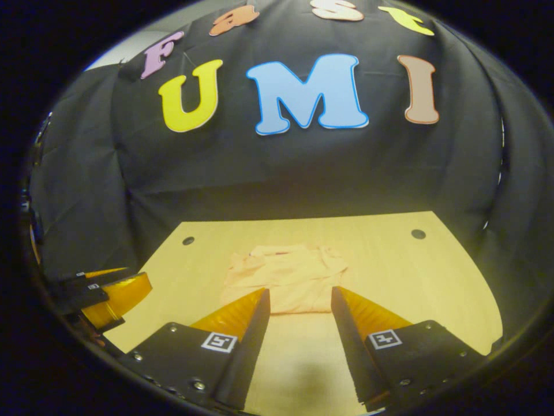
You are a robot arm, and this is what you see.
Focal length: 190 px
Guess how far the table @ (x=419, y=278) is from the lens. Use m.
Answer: Somewhere near 0.337 meters.
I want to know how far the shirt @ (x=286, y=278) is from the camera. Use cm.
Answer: It's roughly 44.0 centimeters from the lens.
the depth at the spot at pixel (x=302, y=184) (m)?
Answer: About 0.626 meters from the camera.
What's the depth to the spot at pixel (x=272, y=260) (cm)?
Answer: Somewhere near 50.6 centimeters.
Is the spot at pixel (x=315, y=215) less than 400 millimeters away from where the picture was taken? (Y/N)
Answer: N.
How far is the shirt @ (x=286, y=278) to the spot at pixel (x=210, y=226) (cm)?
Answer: It comes to 44.6 centimeters.
